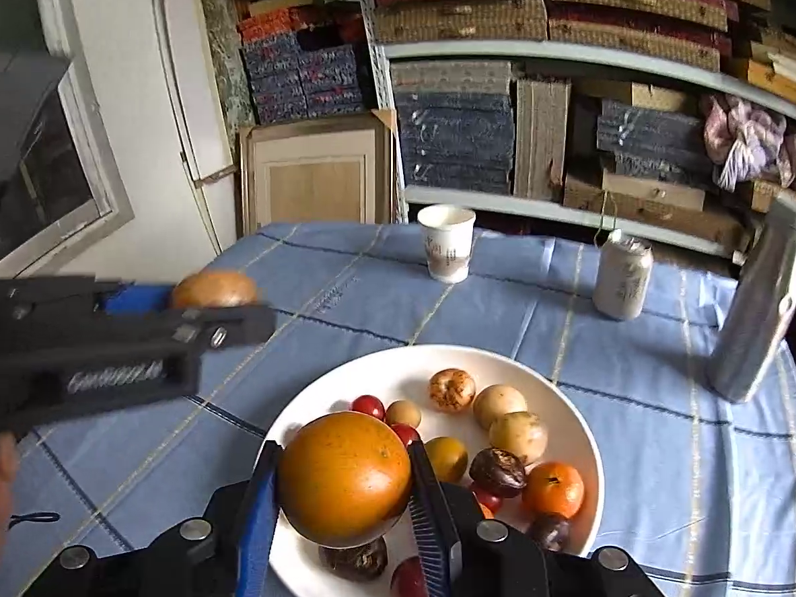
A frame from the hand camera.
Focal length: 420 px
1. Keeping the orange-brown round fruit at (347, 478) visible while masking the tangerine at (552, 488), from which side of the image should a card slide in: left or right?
right
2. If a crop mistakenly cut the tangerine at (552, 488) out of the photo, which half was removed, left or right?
right
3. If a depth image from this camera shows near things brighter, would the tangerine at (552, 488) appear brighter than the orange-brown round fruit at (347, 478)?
no
